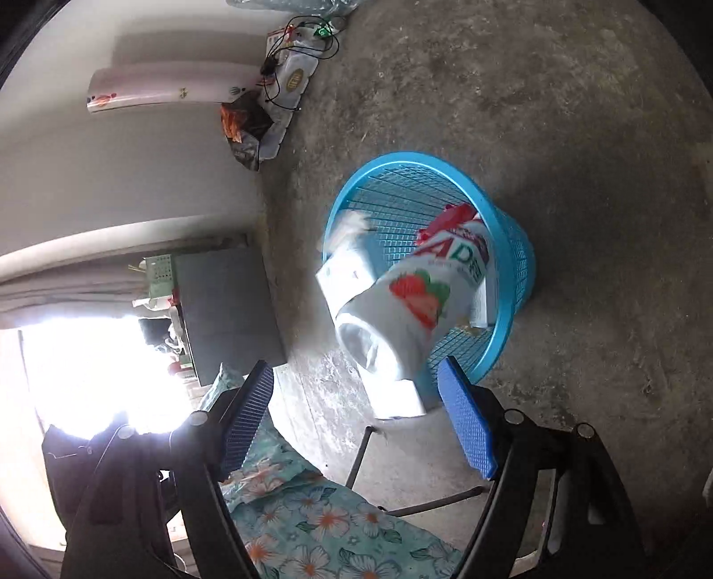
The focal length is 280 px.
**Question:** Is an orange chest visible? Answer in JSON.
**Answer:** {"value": false}

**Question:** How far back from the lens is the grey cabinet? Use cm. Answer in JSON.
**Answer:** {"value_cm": 109.3}

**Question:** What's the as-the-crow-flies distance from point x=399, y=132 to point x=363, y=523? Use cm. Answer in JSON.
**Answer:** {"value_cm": 68.4}

